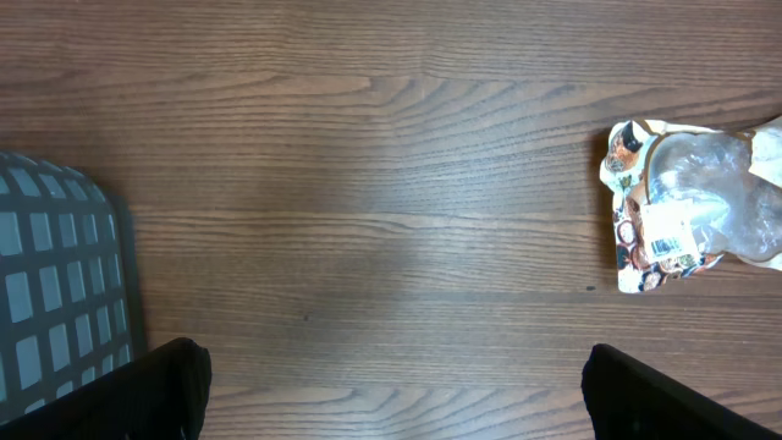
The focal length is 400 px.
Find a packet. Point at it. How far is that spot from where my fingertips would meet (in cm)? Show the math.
Where the fingertips would meet: pixel (388, 361), depth ≈ 9.5 cm
Packet: pixel (690, 176), depth ≈ 31.2 cm
Forward = object depth - fingertip depth = 31.2 - 9.5 = 21.7 cm
Right of the fingertips ≈ 23.8 cm
Down from the fingertips ≈ -6.9 cm
Distance = √(forward² + right² + down²) = √(21.7² + 23.8² + (-6.9)²) = 32.9 cm
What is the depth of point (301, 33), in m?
0.354
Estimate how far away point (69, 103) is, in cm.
35.1
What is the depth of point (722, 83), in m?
0.366
